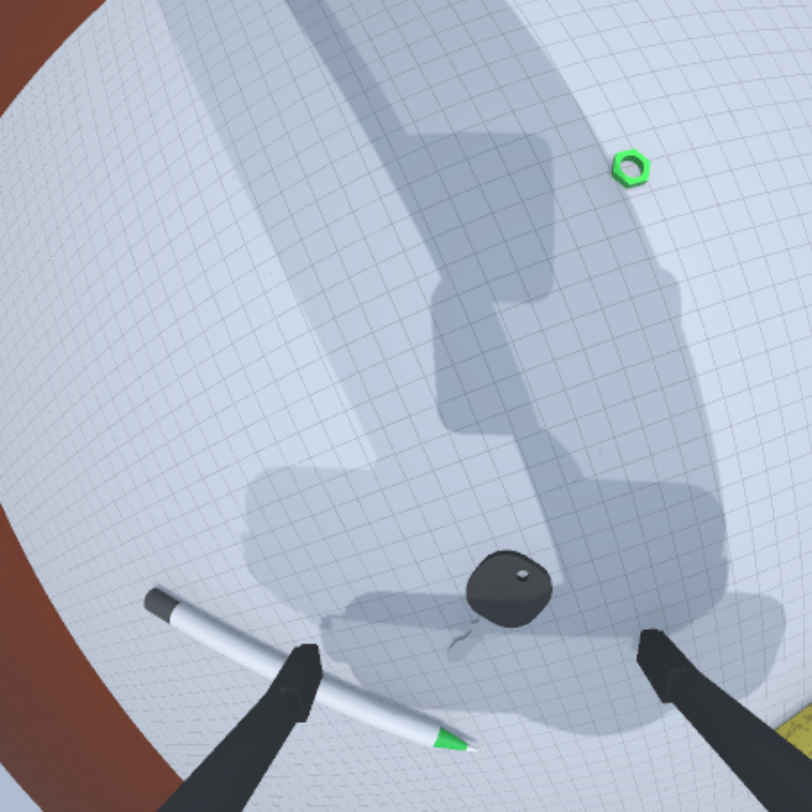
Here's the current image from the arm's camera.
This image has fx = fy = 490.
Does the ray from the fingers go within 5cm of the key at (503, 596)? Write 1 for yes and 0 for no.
1
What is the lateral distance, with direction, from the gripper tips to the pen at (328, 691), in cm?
5.7cm left, approximately.
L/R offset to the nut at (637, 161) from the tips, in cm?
Roughly 4.0cm right for the nut at (637, 161).
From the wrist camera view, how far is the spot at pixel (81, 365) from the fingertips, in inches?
7.4in in a straight line.
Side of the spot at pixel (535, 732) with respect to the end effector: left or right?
I'm going with right.
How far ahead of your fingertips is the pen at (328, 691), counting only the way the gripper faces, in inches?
About 0.7in, forward only.
